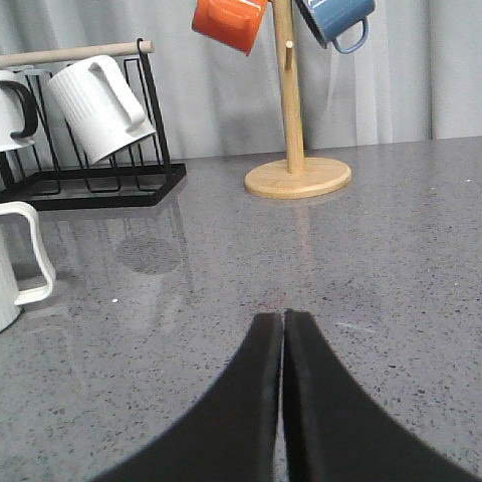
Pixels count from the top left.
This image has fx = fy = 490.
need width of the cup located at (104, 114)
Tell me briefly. To grasp the cup located at (104, 114), the gripper must open about 0.076 meters.
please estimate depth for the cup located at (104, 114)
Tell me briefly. The cup located at (104, 114) lies at roughly 0.541 meters from the camera.
